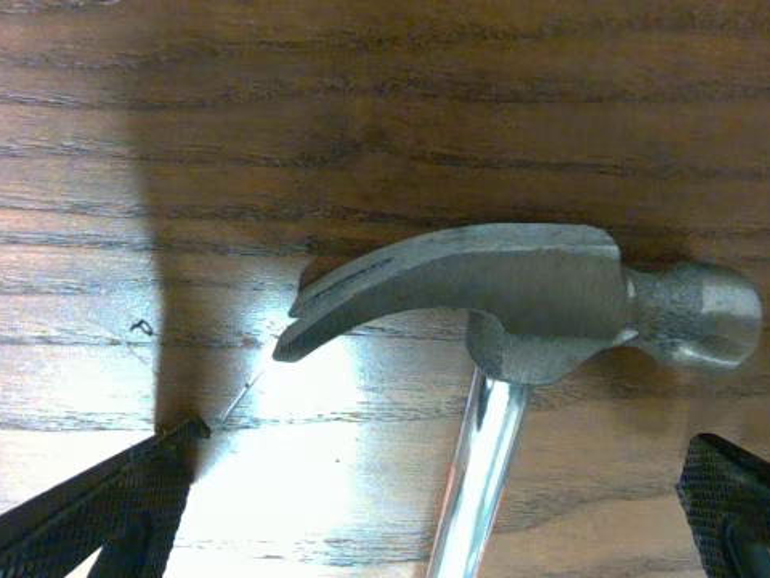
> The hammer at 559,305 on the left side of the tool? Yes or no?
no
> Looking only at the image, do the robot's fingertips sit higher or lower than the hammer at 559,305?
lower
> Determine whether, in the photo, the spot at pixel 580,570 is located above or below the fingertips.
below
